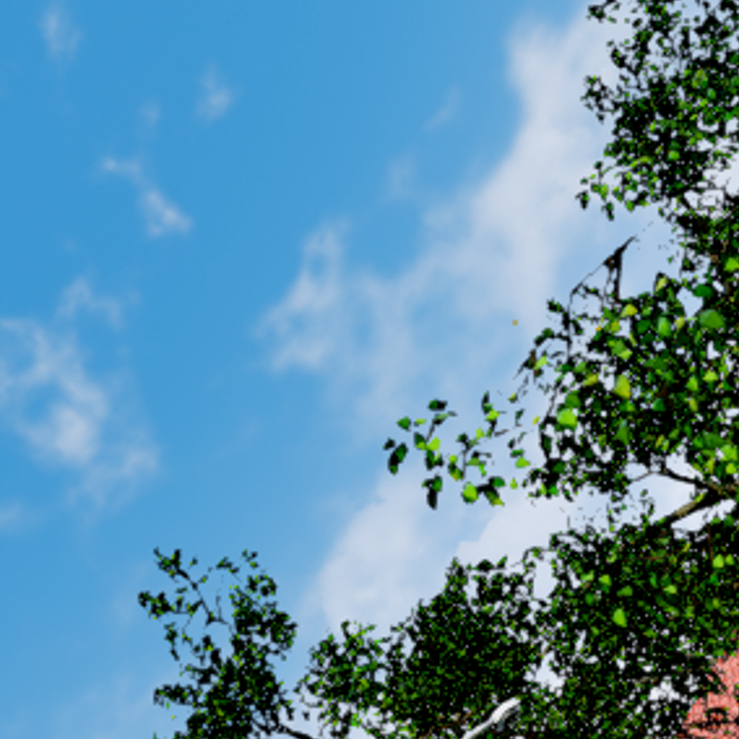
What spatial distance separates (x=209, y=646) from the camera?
553 inches

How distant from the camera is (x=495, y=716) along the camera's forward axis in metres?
12.0

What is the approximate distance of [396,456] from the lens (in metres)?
4.95

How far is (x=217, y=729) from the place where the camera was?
13963mm

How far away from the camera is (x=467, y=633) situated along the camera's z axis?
754 inches
